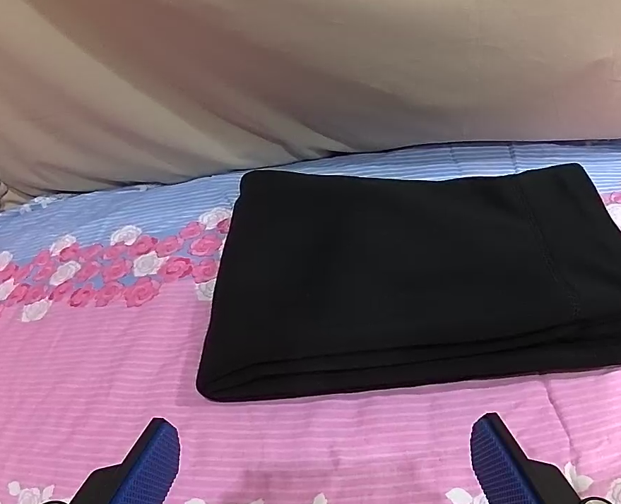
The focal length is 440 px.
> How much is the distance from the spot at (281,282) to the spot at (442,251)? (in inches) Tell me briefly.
Best guess: 4.3 inches.
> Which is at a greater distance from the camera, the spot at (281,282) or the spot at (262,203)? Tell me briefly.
The spot at (262,203) is the more distant one.
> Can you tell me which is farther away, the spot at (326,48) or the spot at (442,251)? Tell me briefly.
The spot at (326,48) sits farther back.
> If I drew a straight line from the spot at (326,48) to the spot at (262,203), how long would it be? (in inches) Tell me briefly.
They're about 5.6 inches apart.
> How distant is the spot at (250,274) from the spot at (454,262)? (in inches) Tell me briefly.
5.4 inches or so.
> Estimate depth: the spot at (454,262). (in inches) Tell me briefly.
That's 10.8 inches.
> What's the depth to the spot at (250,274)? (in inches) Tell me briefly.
Close to 11.9 inches.
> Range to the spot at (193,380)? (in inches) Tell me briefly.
Looks like 11.0 inches.
